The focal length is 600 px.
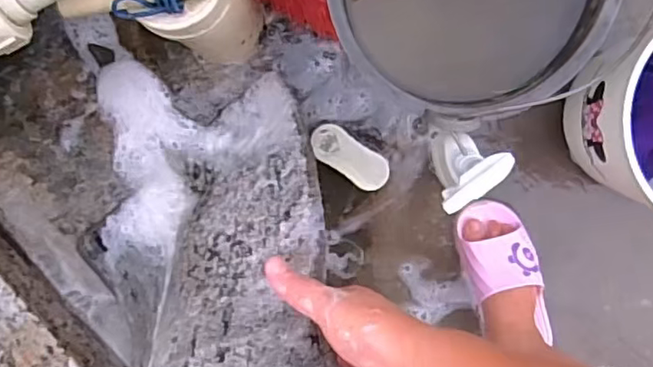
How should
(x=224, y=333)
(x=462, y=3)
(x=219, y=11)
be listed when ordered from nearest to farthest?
(x=224, y=333)
(x=219, y=11)
(x=462, y=3)

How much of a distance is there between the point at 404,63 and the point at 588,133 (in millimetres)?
259

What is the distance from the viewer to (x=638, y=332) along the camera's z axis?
84.6 centimetres

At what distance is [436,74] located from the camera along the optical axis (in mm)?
807

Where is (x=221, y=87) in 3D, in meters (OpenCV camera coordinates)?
(-0.145, -0.134, 0.834)

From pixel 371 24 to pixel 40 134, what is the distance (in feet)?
1.569

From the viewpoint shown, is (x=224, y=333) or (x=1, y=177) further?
(x=1, y=177)

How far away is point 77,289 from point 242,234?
39.1 centimetres

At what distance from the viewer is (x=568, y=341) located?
0.870 metres

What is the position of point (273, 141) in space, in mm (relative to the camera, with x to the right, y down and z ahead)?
(-63, -51, 722)

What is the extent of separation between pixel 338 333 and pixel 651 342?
0.669 m

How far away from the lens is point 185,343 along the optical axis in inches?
17.94

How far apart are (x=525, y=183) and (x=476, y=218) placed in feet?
0.292

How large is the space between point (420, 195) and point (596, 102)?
272 millimetres

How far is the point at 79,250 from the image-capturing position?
2.791 ft

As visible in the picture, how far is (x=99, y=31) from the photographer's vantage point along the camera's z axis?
83.7 centimetres

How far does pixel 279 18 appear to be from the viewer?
2.699ft

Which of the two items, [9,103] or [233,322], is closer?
[233,322]

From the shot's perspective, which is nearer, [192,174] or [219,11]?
[219,11]

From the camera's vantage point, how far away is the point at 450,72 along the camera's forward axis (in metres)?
0.803

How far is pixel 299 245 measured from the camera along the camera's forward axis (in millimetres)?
520

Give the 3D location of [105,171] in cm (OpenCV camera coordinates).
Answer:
(-30.8, -1.8, 85.1)

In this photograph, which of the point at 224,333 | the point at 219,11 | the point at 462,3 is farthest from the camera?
the point at 462,3
